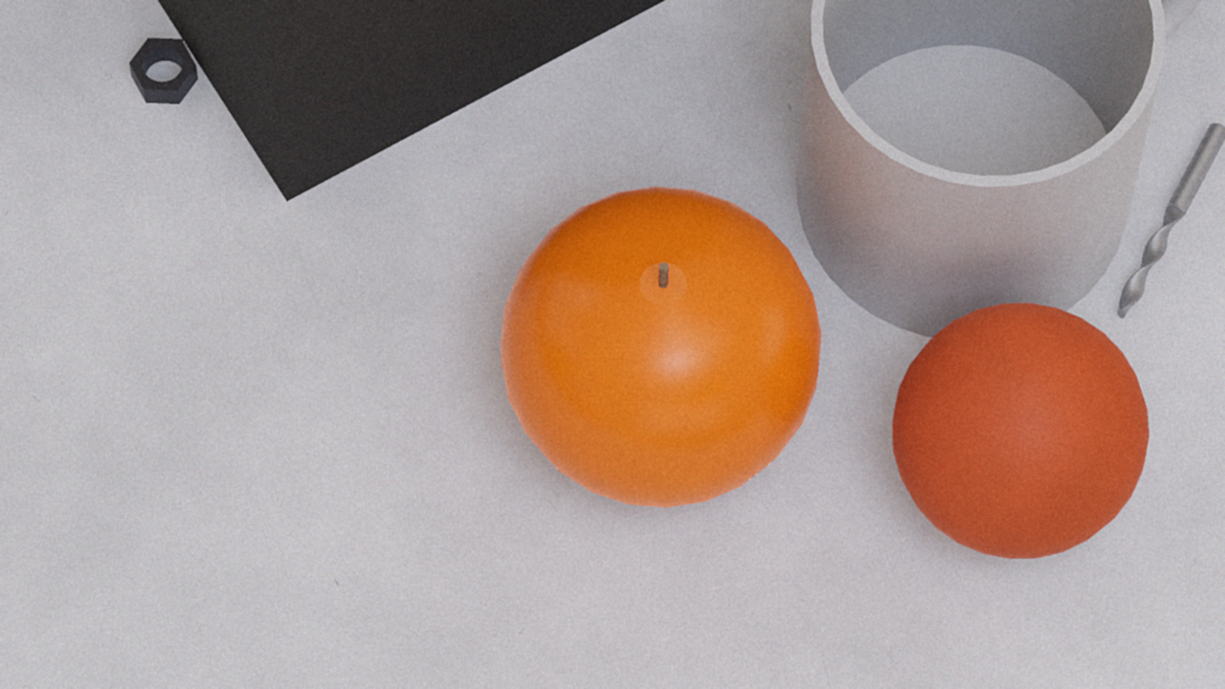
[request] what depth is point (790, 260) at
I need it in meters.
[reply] 1.32
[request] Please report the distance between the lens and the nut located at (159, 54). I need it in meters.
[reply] 1.40
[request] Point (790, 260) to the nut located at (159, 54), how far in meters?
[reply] 0.20
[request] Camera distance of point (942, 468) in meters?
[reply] 1.30
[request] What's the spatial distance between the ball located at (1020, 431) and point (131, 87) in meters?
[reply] 0.28
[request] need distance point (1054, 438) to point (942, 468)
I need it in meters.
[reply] 0.03
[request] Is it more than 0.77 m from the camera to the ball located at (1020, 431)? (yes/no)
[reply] yes
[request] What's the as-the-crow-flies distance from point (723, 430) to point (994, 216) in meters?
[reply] 0.09
